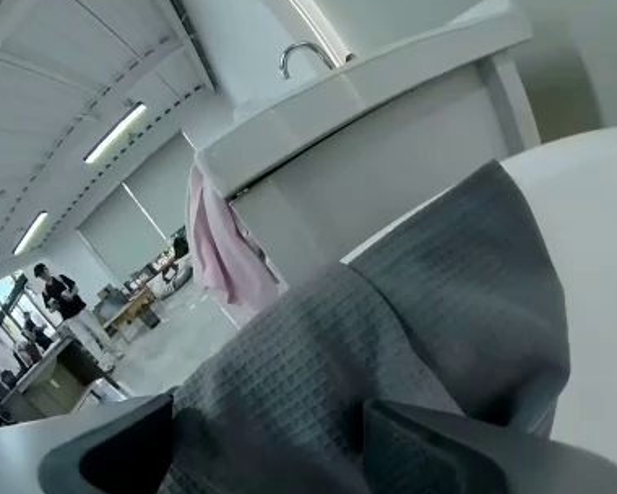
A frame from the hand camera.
[request] How far is point (330, 384) from me, looking through this camera? (in mm) Roughly is fine.
[reply] 84 millimetres.
[request] At what distance from the camera does the cloth at (392, 312) appear? (in mm) Roughly is fine.
[reply] 102 millimetres.
[request] Report the depth value at point (232, 433). (in mm) Roughly is fine.
[reply] 71 millimetres.
[request] depth of point (301, 369)
(in mm) Roughly is fine.
[reply] 86 millimetres.
[request] From the camera, how far is point (99, 83)? (in mm) Roughly is fine.
[reply] 2061 millimetres.
[request] Camera-wise, point (52, 155) or point (254, 311), which is closer?
[reply] Point (254, 311).
